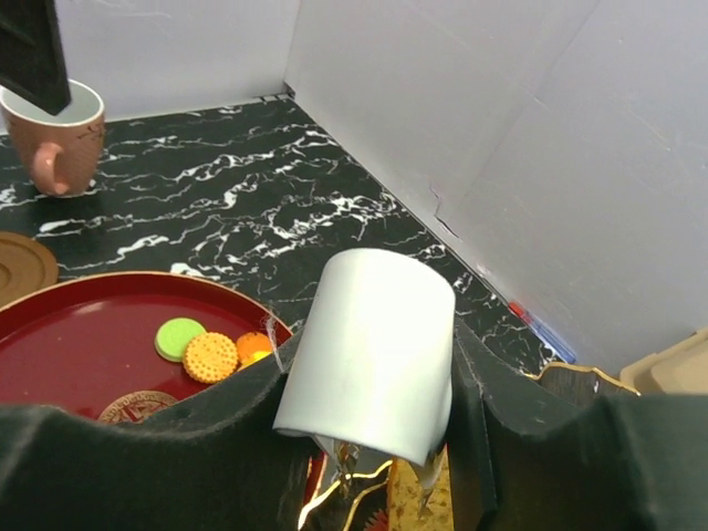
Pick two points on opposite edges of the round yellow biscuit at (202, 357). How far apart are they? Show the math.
True span: about 4.5 cm
Edges: (184, 357), (237, 357)
Span in the image = 237 - 184 = 53 px
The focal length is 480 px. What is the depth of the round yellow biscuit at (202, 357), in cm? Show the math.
Distance = focal length * true span / span in the image = 480 * 4.5 / 53 = 40.8 cm
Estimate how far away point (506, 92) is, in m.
0.62
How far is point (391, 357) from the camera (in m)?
0.10
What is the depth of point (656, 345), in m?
0.60
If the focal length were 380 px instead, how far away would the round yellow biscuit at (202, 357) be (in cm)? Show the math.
Distance = focal length * true span / span in the image = 380 * 4.5 / 53 = 32.3 cm
